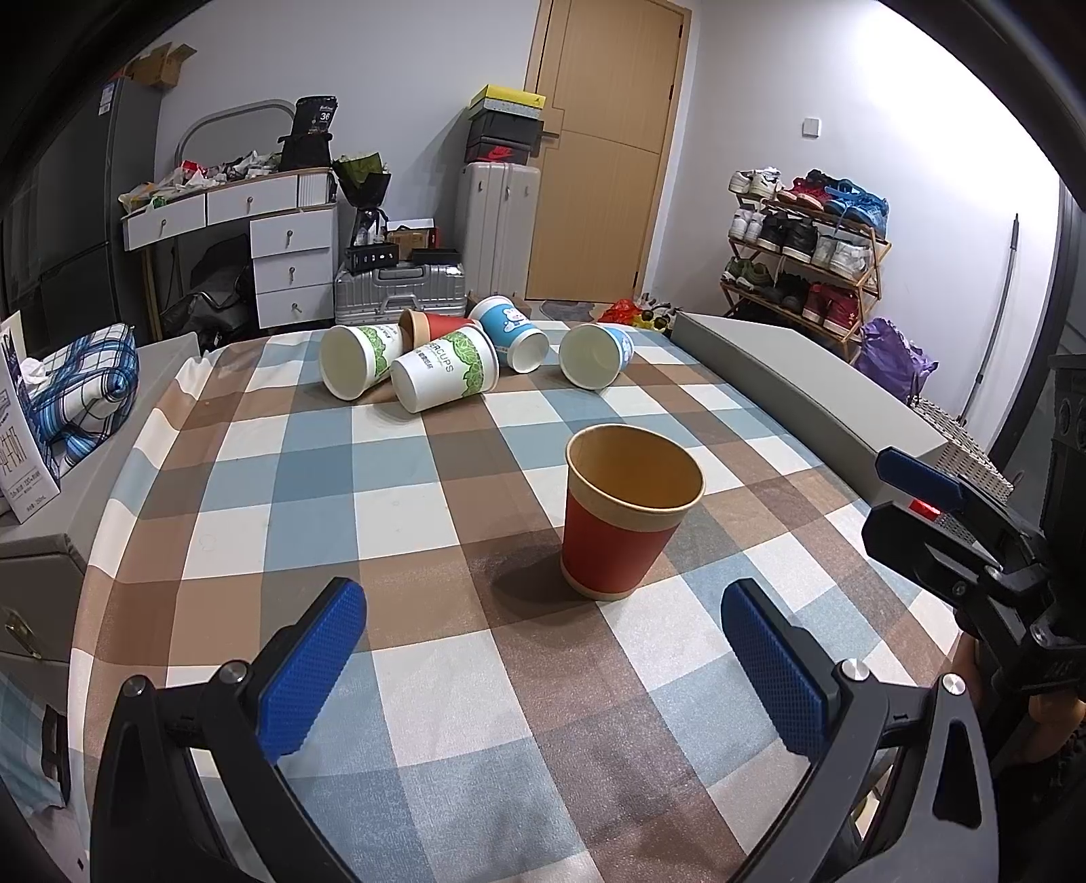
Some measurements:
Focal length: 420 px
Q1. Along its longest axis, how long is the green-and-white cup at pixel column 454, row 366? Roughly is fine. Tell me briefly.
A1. close to 10 centimeters

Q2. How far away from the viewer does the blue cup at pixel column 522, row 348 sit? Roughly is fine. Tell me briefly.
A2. 44 centimeters or so.

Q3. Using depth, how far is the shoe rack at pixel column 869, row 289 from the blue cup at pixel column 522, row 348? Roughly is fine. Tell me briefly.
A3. Around 140 centimeters.

